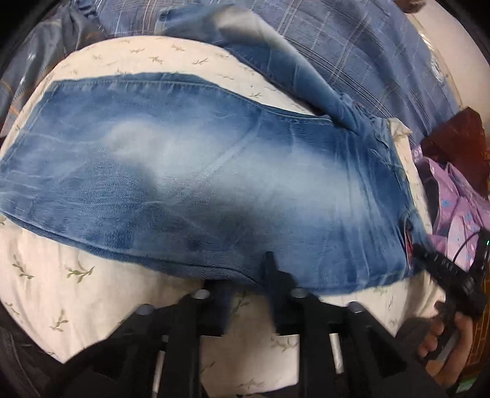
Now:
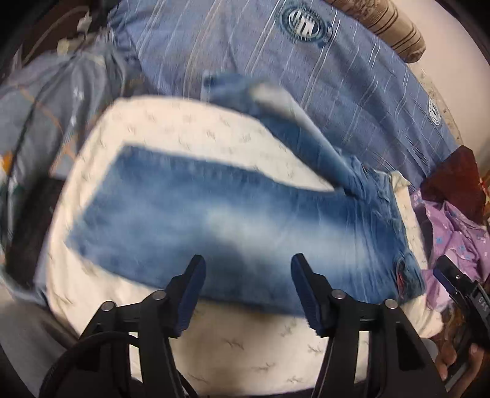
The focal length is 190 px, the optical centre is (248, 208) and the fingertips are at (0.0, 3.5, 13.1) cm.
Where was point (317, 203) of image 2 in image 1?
[291, 125]
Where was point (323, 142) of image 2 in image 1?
[300, 61]
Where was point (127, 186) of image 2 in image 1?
[46, 122]
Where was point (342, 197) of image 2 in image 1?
[328, 123]
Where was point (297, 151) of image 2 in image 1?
[268, 73]
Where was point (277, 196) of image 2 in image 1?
[224, 108]
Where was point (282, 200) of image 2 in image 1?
[234, 113]
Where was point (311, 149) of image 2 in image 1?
[284, 69]
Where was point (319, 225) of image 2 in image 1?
[292, 152]
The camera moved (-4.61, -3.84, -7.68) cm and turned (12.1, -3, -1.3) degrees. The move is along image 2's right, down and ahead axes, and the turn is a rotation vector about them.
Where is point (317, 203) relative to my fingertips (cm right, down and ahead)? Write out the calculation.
Same point in image 1: (291, 125)
Lens distortion: too large to triangulate
Depth: about 25.6 cm
Right of the camera: about 9.8 cm
Down from the camera: about -0.7 cm
Offset = (right, down, depth) - fingertips = (9.8, -0.7, 25.6) - (0.0, 3.5, 13.1) = (9.8, -4.2, 12.5) cm
Between the fingers? no
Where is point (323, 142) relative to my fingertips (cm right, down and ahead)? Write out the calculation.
Same point in image 1: (300, 61)
Lens distortion: too large to triangulate
Depth: about 30.0 cm
Right of the camera: about 13.1 cm
Down from the camera: about -11.4 cm
Offset = (right, down, depth) - fingertips = (13.1, -11.4, 30.0) - (0.0, 3.5, 13.1) = (13.1, -14.9, 16.9) cm
Between the fingers? no
